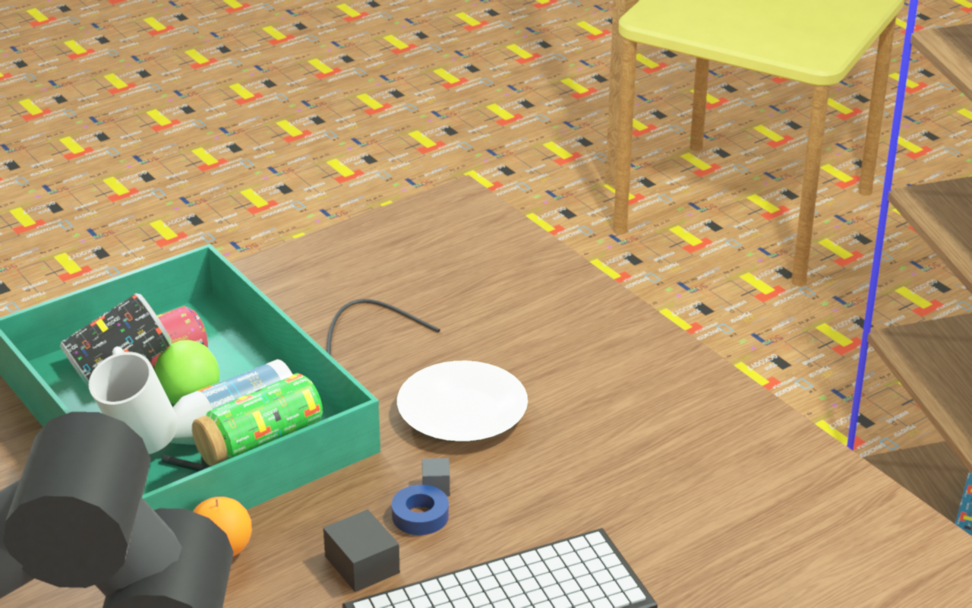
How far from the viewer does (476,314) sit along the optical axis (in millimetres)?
2408

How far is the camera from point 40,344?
231.7 centimetres

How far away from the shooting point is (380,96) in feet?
13.890

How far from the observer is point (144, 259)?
368.5 centimetres

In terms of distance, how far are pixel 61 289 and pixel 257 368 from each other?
58.97 inches

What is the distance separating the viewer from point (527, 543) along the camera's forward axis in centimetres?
205.1

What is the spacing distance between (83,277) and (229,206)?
0.364 m

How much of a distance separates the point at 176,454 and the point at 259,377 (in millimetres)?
130

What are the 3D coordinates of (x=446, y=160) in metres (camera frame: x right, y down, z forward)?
(-0.085, -0.304, 4.001)

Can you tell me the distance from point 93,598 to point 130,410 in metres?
0.208

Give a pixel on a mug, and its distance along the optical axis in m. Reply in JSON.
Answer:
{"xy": [134, 397], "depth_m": 2.043}

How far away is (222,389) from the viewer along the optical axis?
217.3 centimetres

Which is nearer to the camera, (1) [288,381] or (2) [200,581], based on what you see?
(2) [200,581]

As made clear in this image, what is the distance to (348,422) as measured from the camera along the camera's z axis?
2125 millimetres

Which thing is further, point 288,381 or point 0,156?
point 0,156

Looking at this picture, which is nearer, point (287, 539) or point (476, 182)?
point (287, 539)

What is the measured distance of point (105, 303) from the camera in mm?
2346

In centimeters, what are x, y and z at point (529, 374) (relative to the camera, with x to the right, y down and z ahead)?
(5.3, 8.6, 230.3)
